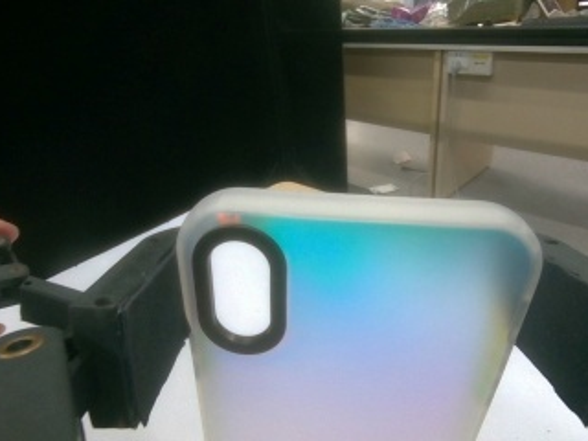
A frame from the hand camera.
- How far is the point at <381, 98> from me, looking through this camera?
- It's about 71.8 in away.
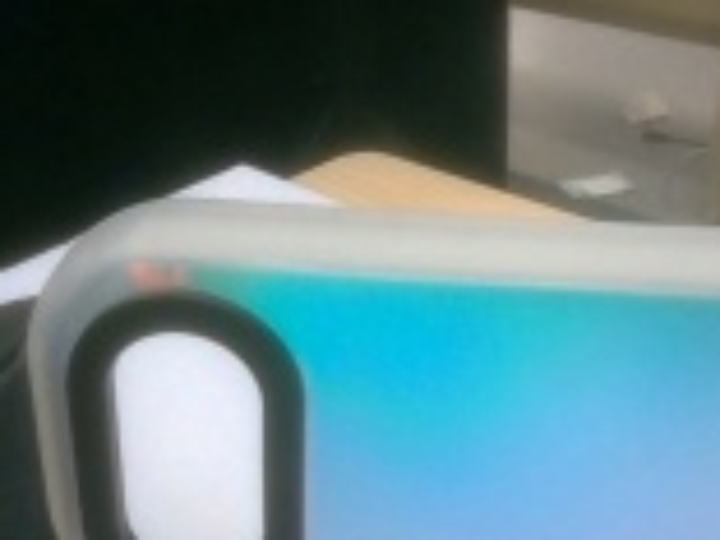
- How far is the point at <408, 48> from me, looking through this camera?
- It's about 61.6 in away.
